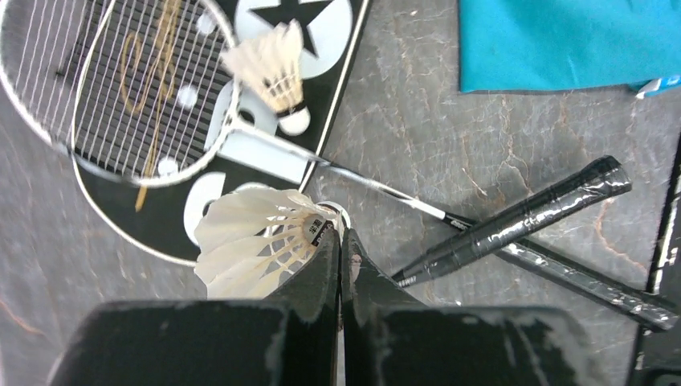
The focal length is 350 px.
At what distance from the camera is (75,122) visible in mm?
335

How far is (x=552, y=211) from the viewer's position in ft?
0.851

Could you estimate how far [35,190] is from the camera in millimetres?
378

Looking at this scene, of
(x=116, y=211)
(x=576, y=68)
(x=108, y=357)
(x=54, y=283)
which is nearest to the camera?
(x=108, y=357)

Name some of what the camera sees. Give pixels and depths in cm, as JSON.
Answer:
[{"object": "white shuttlecock", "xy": [249, 249], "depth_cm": 16.2}]

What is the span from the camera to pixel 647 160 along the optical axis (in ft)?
0.952

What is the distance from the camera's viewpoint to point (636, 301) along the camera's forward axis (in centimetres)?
29.4

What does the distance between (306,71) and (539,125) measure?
20.6cm

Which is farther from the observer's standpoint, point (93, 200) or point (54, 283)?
point (54, 283)

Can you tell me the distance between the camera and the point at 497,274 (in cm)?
32.5

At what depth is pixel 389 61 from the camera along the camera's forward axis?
30.4 centimetres

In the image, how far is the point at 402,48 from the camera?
30.1 cm

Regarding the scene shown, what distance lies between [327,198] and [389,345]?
0.304 m

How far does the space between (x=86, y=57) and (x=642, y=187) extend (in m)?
0.515

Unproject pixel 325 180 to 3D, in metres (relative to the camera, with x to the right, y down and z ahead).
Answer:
(-0.019, -0.013, 0.331)

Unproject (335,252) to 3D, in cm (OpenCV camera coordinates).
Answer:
(-0.3, 1.9, 11.3)

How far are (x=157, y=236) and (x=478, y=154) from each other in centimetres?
31.4

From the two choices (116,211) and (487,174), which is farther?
(116,211)
